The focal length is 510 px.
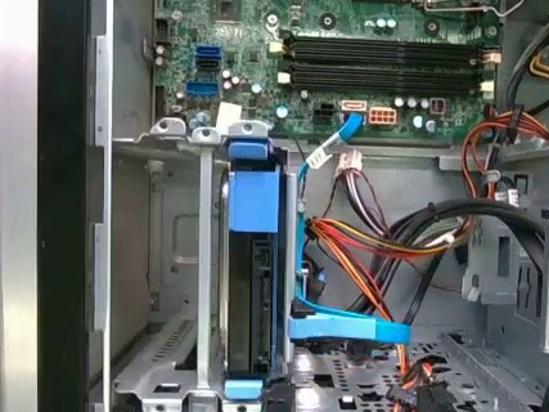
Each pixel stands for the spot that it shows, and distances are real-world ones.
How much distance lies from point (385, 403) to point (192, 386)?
9.4cm

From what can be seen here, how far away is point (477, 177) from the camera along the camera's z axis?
1.190 ft

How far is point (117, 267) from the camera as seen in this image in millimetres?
291

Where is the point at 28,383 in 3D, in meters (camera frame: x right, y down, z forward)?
(-0.182, 0.132, 0.390)

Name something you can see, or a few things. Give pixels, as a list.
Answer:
- blue cable [343,328]

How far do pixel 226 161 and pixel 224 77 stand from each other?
14.2 cm

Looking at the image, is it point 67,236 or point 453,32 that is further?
point 453,32

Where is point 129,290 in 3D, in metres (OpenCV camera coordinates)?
(-0.087, 0.051, 0.315)

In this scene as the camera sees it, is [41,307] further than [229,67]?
No

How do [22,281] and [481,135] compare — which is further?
[22,281]

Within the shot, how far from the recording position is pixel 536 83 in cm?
36.4

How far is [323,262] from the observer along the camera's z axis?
37.2 cm

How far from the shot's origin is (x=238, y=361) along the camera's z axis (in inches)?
9.04

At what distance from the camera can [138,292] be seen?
336 mm

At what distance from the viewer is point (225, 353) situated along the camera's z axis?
0.23 metres

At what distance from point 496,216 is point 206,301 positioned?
175 millimetres

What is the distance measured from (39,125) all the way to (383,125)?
22.4 cm

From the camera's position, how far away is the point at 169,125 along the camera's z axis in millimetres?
222
